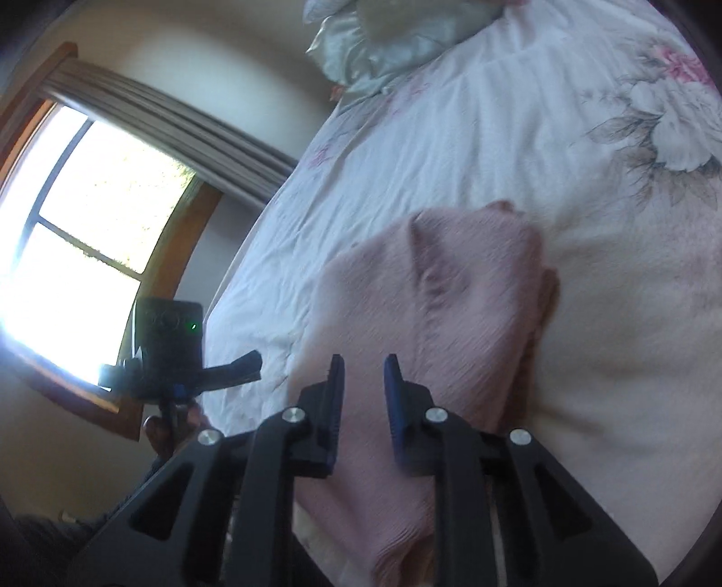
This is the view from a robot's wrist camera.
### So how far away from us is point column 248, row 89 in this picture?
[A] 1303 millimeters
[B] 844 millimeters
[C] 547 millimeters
A

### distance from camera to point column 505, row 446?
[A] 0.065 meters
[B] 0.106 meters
A

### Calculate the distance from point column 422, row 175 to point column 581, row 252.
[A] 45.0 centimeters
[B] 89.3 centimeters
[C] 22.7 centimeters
C

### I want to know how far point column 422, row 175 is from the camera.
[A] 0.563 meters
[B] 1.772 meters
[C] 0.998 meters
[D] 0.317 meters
D

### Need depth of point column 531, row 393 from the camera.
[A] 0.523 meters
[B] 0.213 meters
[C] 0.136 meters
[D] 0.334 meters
C

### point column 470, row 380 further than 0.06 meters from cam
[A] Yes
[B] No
A

